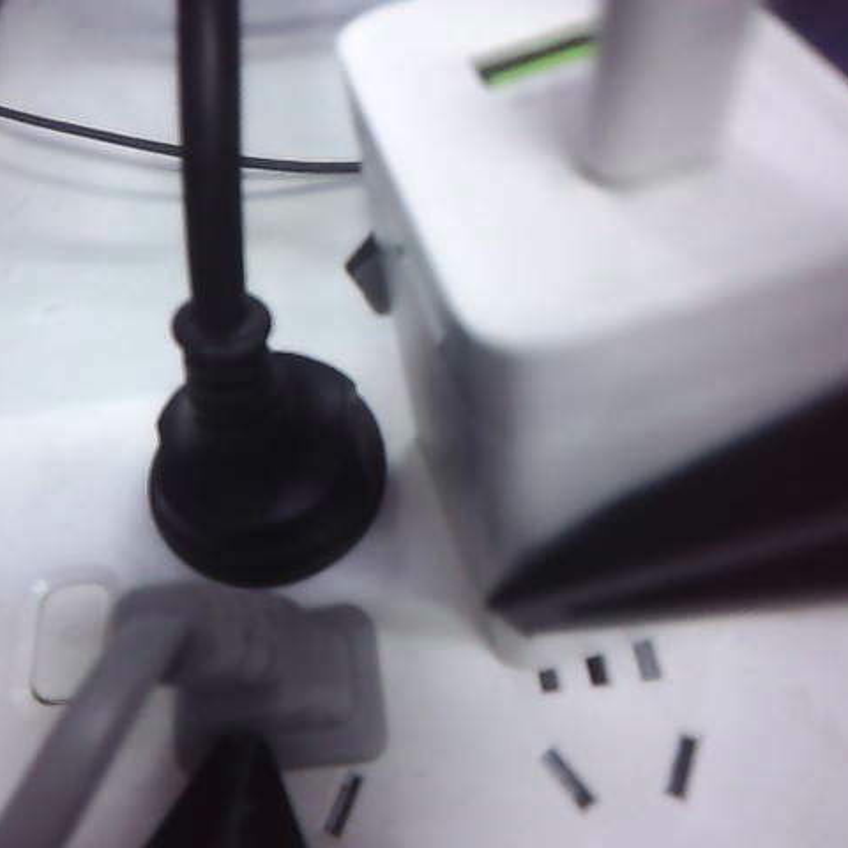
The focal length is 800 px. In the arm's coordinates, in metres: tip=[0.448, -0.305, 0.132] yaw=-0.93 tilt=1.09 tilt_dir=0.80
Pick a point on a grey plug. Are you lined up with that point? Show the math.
Grey plug: at (272, 679)
Where the gripper would land if it went straight down: (242, 747)
Error right in the picture: about 0.003 m
Error up in the picture: about 0.009 m
Picture right, in the arm's axes = (cos(yaw), sin(yaw)) = (cos(-0.93), sin(-0.93)) = (0.598, -0.802)
Picture up, in the arm's axes = (-sin(yaw), cos(yaw)) = (0.802, 0.598)
Move = error right * picture right + error up * picture up = 0.003 * (0.598, -0.802) + 0.009 * (0.802, 0.598) = (0.009, 0.003) m
New position = tip + move = (0.448, -0.305) + (0.009, 0.003) = (0.457, -0.302) m
Distance to move = sqrt(0.009^2 + 0.003^2) = 0.009 m
Lined up (within 0.02 m)? 0.009 < 0.02, so yes
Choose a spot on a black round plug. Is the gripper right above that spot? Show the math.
Black round plug: at (265, 467)
Where the gripper would land if it went straight down: (242, 747)
Error right in the picture: about 0.005 m
Error up in the picture: about 0.033 m
Picture right, in the arm's axes = (cos(yaw), sin(yaw)) = (cos(-0.93), sin(-0.93)) = (0.598, -0.802)
Picture up, in the arm's axes = (-sin(yaw), cos(yaw)) = (0.802, 0.598)
Move = error right * picture right + error up * picture up = 0.005 * (0.598, -0.802) + 0.033 * (0.802, 0.598) = (0.029, 0.016) m
New position = tip + move = (0.448, -0.305) + (0.029, 0.016) = (0.477, -0.289) m
Distance to move = sqrt(0.029^2 + 0.016^2) = 0.033 m
Lined up (within 0.02 m)? 0.033 >= 0.02, so no
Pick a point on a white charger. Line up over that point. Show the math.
White charger: at (589, 338)
Where the gripper would land if it went straight down: (242, 747)
Error right in the picture: about 0.042 m
Error up in the picture: about 0.015 m
Picture right, in the arm's axes = (cos(yaw), sin(yaw)) = (cos(-0.93), sin(-0.93)) = (0.598, -0.802)
Picture up, in the arm's axes = (-sin(yaw), cos(yaw)) = (0.802, 0.598)
Move = error right * picture right + error up * picture up = 0.042 * (0.598, -0.802) + 0.015 * (0.802, 0.598) = (0.037, -0.025) m
New position = tip + move = (0.448, -0.305) + (0.037, -0.025) = (0.485, -0.330) m
Distance to move = sqrt(0.037^2 + (-0.025)^2) = 0.045 m
Lined up before the move (within 0.02 m)? 0.045 >= 0.02, so no
